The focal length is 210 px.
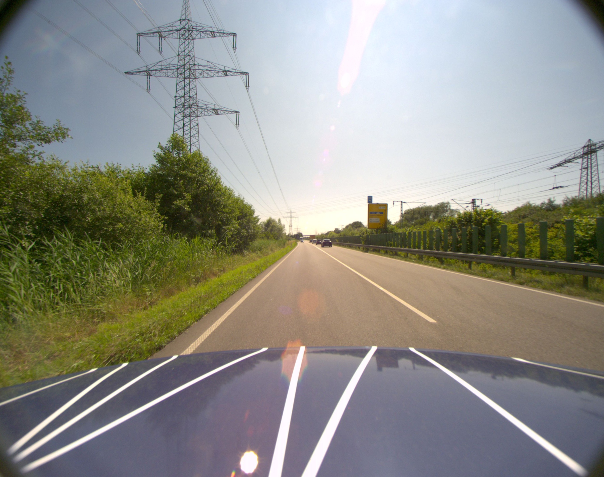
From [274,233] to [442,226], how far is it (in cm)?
3978

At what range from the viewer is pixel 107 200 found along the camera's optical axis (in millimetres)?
7215

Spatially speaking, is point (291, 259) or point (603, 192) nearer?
point (291, 259)

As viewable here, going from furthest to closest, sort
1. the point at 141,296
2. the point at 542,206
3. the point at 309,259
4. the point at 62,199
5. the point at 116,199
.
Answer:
the point at 542,206
the point at 309,259
the point at 116,199
the point at 62,199
the point at 141,296

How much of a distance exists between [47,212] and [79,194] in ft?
2.87

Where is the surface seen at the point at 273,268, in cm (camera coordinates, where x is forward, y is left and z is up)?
(1227, 171, -161)

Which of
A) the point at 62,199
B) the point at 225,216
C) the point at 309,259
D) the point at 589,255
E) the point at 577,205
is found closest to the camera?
the point at 62,199

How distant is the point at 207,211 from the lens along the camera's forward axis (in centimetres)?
1407

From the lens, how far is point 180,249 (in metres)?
8.28

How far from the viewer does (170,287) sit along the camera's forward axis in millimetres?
7276

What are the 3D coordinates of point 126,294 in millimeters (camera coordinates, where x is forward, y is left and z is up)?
(5111, 4248, -1298)

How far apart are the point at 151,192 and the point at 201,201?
8.57 ft

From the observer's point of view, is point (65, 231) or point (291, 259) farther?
point (291, 259)

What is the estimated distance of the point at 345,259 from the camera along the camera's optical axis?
55.5 feet

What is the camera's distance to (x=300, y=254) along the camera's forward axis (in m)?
23.2

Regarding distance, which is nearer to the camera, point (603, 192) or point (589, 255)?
point (589, 255)

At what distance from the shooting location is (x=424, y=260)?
13.9 meters

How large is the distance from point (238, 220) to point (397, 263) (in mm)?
16117

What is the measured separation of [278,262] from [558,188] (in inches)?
1045

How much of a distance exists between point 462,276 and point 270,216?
50.4 meters

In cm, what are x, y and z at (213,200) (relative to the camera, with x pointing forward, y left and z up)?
(1367, 580, 262)

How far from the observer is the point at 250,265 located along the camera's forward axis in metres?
14.1

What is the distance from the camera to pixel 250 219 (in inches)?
937
